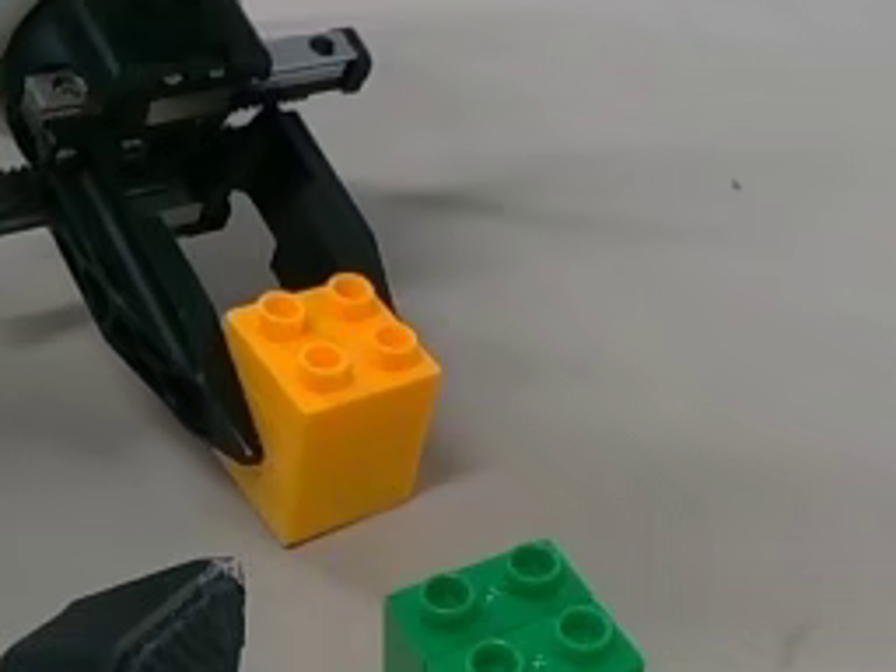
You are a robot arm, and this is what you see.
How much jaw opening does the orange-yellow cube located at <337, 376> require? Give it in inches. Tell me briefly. The physical width of the orange-yellow cube located at <337, 376> comes out to 1.4 inches.
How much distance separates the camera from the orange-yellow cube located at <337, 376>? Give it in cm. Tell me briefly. Measured from the camera, the orange-yellow cube located at <337, 376> is 25.4 centimeters away.
